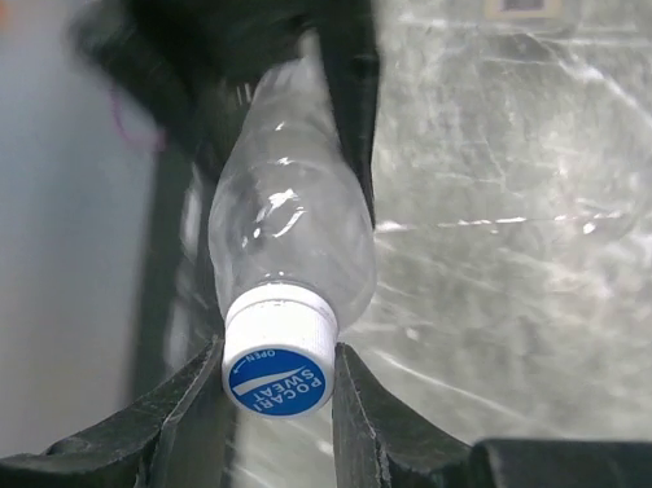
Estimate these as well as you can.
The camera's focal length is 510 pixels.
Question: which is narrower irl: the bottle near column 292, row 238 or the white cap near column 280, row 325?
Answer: The white cap

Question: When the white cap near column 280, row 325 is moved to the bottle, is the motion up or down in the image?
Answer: Up

